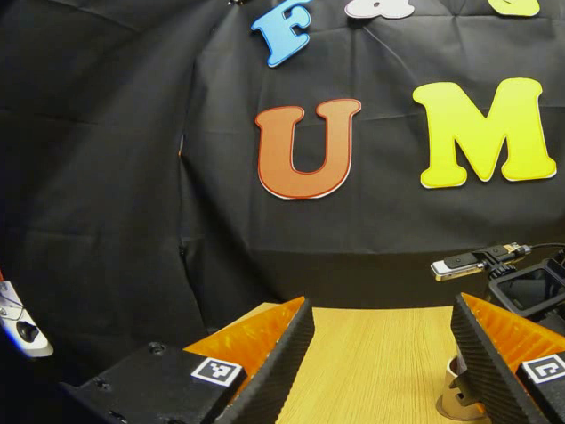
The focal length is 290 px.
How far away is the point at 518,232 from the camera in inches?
19.26

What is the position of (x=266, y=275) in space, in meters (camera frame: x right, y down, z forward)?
(-0.049, 0.185, 0.728)

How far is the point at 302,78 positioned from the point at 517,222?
0.703 metres

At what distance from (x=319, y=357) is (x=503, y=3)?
1.171 m

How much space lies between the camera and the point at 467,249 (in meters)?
0.543

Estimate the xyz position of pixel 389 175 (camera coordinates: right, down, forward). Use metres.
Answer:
(0.243, -0.094, 0.613)

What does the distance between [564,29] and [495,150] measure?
0.579m

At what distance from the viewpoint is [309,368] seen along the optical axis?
1.364 feet

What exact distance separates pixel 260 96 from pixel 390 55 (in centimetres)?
38.0

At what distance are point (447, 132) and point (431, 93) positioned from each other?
12.5cm

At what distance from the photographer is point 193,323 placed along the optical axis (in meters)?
0.685

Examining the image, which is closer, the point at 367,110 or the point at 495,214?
the point at 495,214

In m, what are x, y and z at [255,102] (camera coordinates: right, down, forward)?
(-0.093, -0.334, 0.744)

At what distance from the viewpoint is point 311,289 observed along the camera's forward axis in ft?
2.280

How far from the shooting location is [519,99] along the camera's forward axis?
458 mm

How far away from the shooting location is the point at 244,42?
0.770m

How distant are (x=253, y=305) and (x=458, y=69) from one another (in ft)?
2.943

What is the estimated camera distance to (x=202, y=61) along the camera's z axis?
727mm

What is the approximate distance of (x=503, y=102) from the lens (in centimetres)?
48.0

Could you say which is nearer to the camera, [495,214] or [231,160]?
[495,214]
